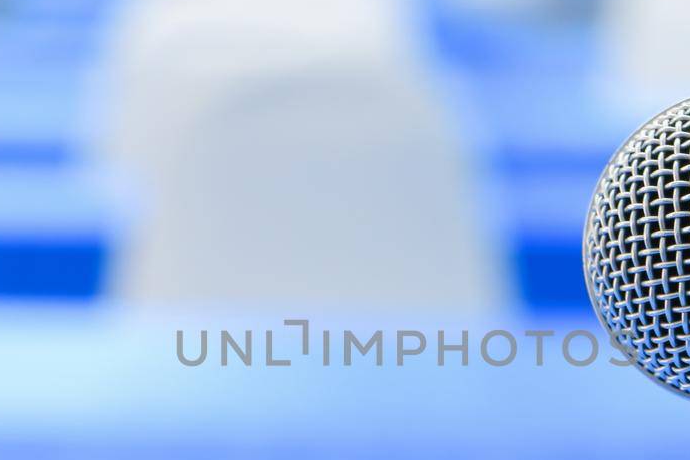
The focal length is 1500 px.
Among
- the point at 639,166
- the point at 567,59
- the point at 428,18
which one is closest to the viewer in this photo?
the point at 639,166

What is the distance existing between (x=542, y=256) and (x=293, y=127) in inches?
25.0

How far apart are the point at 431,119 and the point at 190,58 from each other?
64 cm

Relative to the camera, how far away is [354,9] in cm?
263

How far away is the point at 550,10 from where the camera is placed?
4838 millimetres

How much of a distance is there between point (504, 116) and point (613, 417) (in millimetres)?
1857

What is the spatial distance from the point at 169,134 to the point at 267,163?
0.48 meters

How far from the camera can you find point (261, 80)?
5.27 ft

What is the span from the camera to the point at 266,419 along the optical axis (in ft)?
2.68

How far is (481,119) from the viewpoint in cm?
265

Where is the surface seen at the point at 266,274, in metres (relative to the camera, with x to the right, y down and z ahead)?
(-0.09, 0.05, 1.64)

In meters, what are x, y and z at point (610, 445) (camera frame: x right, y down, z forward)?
(0.14, 0.12, 0.80)

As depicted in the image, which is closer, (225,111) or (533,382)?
(533,382)

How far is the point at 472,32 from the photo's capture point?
4.34 meters

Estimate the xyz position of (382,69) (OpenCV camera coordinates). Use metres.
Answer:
(0.04, -0.17, 1.59)

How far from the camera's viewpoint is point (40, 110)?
2787mm

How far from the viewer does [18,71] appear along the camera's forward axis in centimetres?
342

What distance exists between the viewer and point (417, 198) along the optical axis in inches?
63.5

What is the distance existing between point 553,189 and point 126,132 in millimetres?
679

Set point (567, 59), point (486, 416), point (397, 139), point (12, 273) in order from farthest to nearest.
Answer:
point (567, 59), point (12, 273), point (397, 139), point (486, 416)

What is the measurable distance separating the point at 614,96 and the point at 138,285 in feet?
4.63

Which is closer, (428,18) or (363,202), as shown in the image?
(363,202)

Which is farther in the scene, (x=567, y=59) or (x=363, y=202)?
(x=567, y=59)
